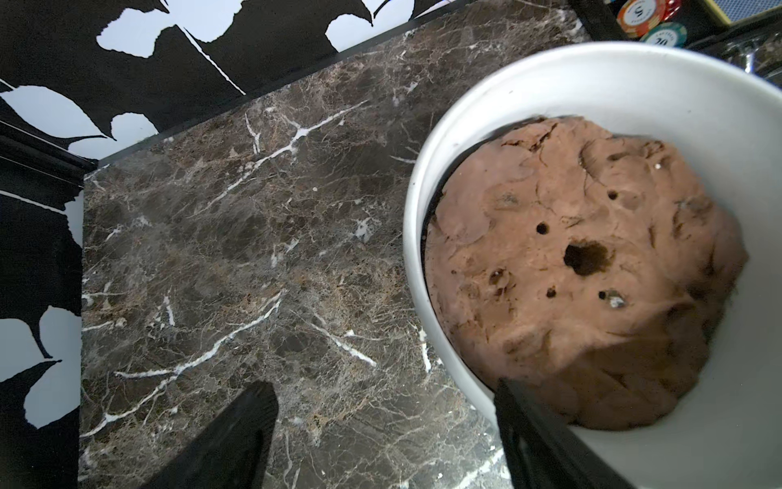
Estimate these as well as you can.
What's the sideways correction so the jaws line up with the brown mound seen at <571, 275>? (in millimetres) right 109 millimetres
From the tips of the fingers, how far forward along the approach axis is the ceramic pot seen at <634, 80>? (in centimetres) 11.4 centimetres
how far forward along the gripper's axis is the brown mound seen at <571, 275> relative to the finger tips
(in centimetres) 7.1 centimetres
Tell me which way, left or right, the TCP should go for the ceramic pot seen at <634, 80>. right
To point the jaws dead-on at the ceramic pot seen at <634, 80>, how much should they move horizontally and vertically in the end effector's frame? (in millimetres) right 142 millimetres and up 92 millimetres
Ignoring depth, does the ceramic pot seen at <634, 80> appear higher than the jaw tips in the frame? yes
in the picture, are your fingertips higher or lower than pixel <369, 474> higher
